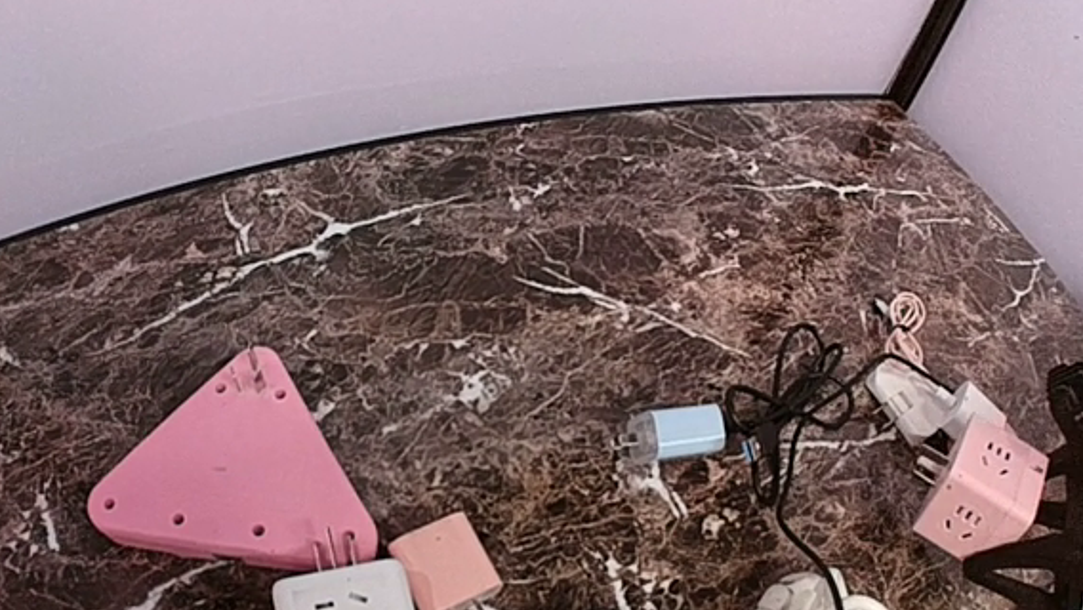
Query: To make the small pink block at (x=441, y=567)'s bounding box enclose the light-blue charger at (x=675, y=433) as well, do you extend it on the left or right side?
Result: right
Query: Which horizontal direction in the camera image points from the light-blue charger at (x=675, y=433) toward the small pink block at (x=441, y=567): right or left?
Result: left
